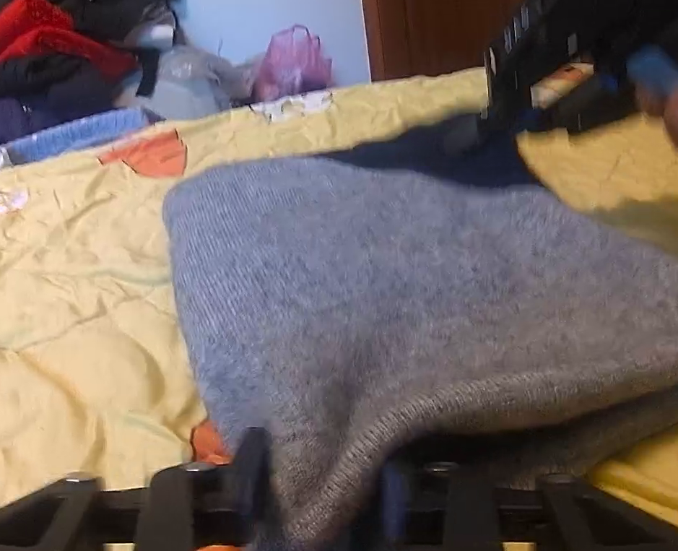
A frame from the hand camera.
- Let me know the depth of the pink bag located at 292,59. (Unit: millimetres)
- 1898 mm
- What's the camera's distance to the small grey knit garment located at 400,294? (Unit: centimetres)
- 18.5 cm
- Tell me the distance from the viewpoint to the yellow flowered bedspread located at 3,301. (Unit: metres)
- 0.288 m
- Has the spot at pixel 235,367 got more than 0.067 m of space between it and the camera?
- Yes
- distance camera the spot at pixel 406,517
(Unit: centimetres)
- 8.8 cm
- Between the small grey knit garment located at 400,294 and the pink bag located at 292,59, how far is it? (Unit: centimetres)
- 190.6 cm
